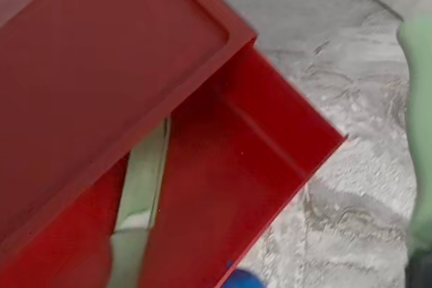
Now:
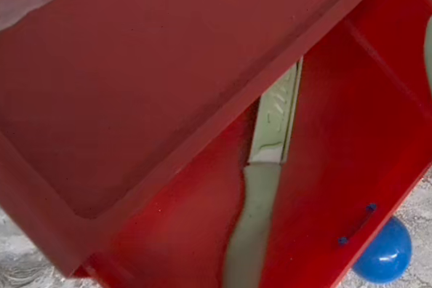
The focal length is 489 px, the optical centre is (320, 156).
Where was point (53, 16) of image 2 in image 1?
out of view
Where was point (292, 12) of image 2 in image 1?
[136, 96]
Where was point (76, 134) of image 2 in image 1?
out of view
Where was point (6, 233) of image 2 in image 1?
out of view
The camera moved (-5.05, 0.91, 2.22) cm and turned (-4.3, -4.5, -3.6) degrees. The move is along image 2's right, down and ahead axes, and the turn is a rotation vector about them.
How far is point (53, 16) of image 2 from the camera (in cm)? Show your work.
In image 1: out of view, so can't triangulate
Estimated depth ≈ 16.8 cm
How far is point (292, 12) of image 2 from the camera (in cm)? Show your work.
In image 1: (136, 96)
Lens distortion: small, but non-square pixels can throw off triangulation
Estimated depth ≈ 19.6 cm
